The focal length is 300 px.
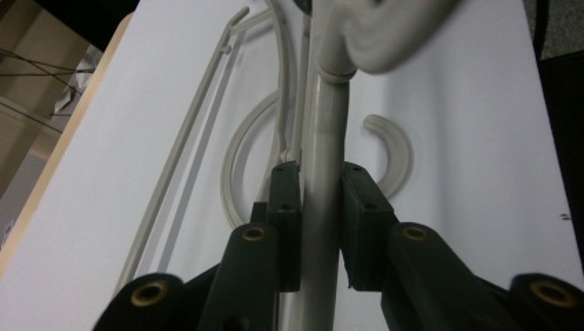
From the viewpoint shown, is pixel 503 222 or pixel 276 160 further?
pixel 276 160

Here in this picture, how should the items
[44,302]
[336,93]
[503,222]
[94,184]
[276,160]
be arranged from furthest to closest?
[94,184]
[44,302]
[276,160]
[503,222]
[336,93]

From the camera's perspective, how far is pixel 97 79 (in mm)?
501

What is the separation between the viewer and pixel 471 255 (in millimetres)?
148

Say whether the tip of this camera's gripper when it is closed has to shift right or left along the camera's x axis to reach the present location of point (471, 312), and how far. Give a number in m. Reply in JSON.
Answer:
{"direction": "right", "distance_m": 0.020}

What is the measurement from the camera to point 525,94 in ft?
0.551

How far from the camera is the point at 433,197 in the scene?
16.7cm

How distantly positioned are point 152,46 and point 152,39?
17mm

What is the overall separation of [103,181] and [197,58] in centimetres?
17.1

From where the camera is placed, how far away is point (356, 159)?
0.199 m

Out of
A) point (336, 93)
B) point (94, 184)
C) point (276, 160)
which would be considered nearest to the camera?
point (336, 93)

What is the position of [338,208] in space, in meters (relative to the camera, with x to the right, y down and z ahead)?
(0.014, 0.013, 0.090)

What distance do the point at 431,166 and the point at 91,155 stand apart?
37.6cm

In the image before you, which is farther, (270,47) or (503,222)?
(270,47)

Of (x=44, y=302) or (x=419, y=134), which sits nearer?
(x=419, y=134)

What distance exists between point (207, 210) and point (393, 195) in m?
0.143

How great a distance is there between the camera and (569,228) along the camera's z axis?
135 mm

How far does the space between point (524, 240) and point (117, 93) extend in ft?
1.475

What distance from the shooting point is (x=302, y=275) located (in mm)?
86

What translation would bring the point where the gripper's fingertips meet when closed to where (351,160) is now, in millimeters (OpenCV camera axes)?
(30, -11, 86)

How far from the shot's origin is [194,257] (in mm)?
224

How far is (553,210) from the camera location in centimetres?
14.1

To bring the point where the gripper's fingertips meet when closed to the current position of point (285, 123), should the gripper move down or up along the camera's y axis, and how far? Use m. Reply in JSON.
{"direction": "up", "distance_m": 0.041}

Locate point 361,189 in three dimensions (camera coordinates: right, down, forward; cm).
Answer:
(2.0, 0.7, 8.5)

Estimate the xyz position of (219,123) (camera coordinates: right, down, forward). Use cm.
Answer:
(-6.7, -3.9, 27.8)

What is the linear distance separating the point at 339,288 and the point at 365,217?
111mm

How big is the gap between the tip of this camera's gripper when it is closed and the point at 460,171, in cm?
10.0
